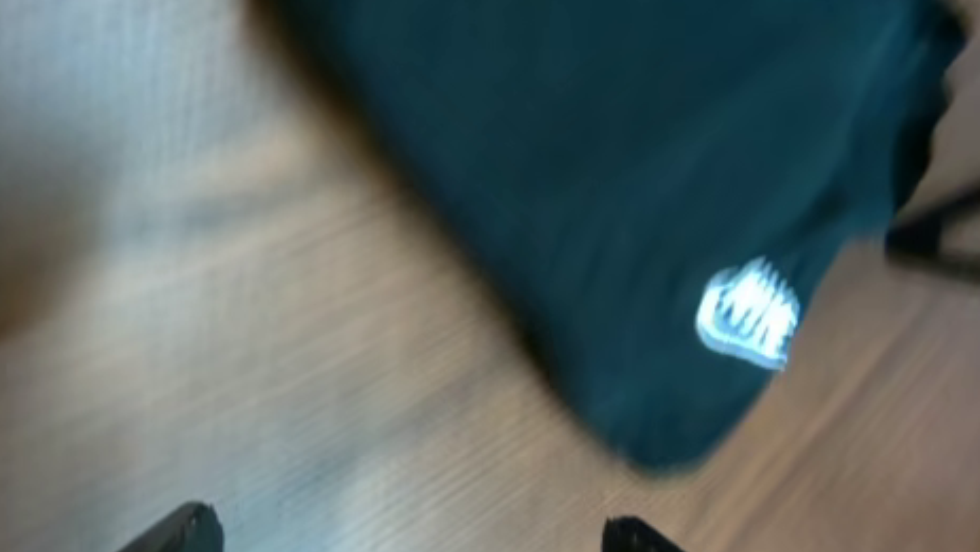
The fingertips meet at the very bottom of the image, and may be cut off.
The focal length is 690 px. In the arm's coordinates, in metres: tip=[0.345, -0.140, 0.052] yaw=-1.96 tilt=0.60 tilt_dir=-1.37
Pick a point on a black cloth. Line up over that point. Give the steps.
Black cloth: at (641, 81)
Spot straight below the gripper: (269, 417)
Error right in the picture ≈ 0.103 m
Error up in the picture ≈ 0.079 m
Picture right, in the arm's axes = (cos(yaw), sin(yaw)) = (cos(-1.96), sin(-1.96)) = (-0.379, -0.925)
Picture up, in the arm's axes = (-sin(yaw), cos(yaw)) = (0.925, -0.379)
Move = error right · picture right + error up · picture up = 0.103 · (-0.379, -0.925) + 0.079 · (0.925, -0.379) = (0.034, -0.125) m
Goal = tip + move = (0.345, -0.140) + (0.034, -0.125) = (0.379, -0.265) m
Length of the move = √(0.034² + (-0.125)²) = 0.130 m
Lined up to begin with (within 0.02 m)? 0.130 ≥ 0.02, so no
